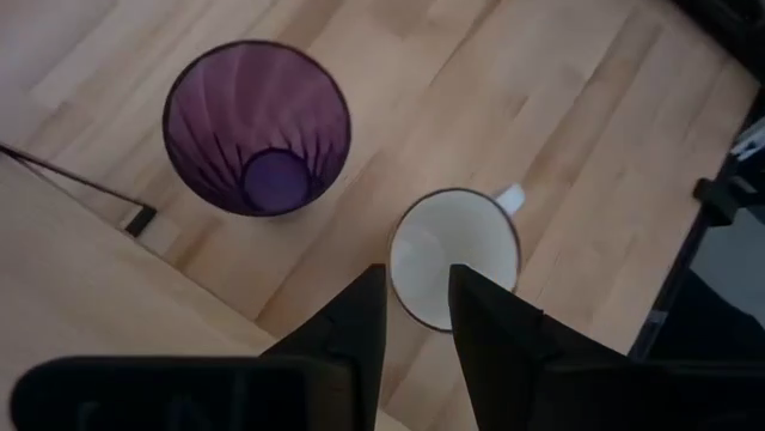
Q1. If the arm on the image's right takes whichever of the two is further right, which does it take, the mug at (458, 220) or the purple tumbler at (256, 73)?
A1. the mug

Q2. If the image were rotated 90 degrees clockwise, would the purple tumbler at (256, 73) be above or below the mug at (458, 220)?
A2. above

